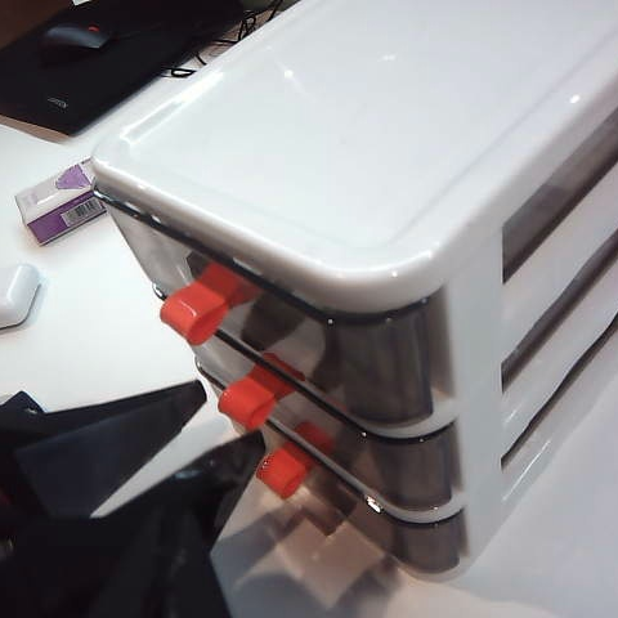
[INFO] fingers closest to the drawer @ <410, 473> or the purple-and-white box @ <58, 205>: drawer
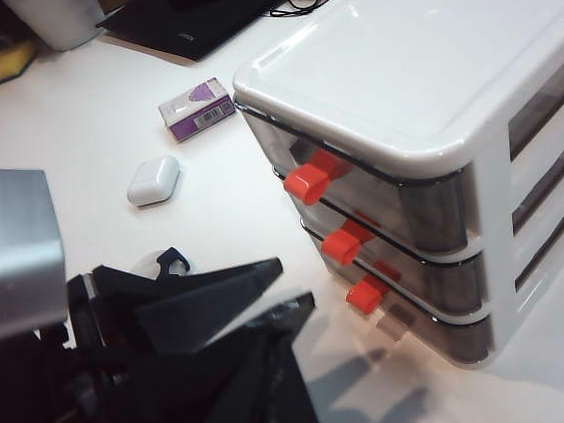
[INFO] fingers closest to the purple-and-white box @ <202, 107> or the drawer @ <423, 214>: drawer
